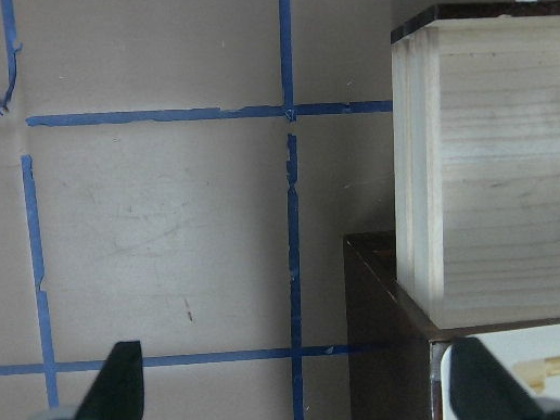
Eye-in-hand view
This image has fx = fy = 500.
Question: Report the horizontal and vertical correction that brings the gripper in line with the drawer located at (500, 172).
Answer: 0.161 m to the right, then 0.035 m up

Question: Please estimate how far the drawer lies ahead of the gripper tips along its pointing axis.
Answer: 0.203 m

